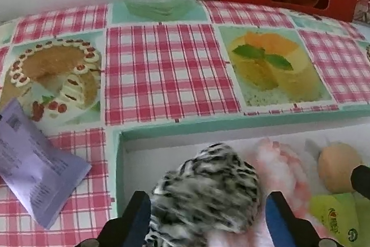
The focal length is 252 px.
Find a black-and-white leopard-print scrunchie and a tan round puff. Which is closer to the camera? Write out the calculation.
Black-and-white leopard-print scrunchie: at (202, 200), depth ≈ 13.8 cm
Tan round puff: at (338, 164), depth ≈ 20.8 cm
Depths: 13.8 < 20.8
Closer to the camera: black-and-white leopard-print scrunchie
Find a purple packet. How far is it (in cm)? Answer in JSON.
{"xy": [32, 162], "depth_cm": 15.5}
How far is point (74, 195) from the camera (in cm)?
16.8
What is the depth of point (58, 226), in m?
0.15
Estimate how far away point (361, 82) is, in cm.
29.6
